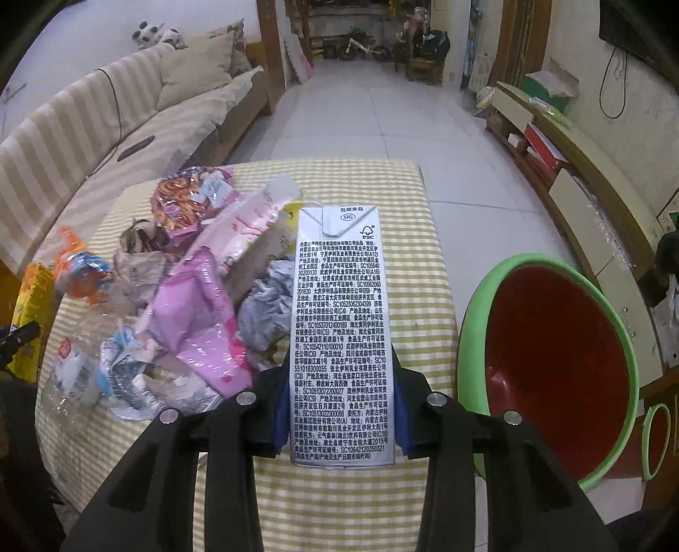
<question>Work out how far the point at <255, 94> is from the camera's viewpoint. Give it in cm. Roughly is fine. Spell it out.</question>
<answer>one hundred sixteen centimetres</answer>
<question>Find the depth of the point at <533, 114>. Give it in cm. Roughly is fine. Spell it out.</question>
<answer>eighty-six centimetres</answer>
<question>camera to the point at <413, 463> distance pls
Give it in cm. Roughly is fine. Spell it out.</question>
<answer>fifteen centimetres</answer>
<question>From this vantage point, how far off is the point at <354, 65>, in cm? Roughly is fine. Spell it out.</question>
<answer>two hundred sixty-two centimetres</answer>
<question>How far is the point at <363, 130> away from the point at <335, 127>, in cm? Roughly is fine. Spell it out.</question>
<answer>eighteen centimetres</answer>
